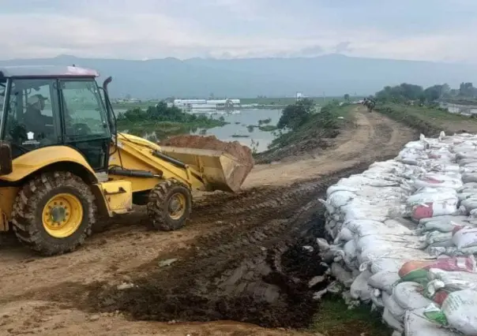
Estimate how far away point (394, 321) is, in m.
4.246
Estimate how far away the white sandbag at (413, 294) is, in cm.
405.9
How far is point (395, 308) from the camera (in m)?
4.211
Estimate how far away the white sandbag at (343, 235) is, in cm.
602.0
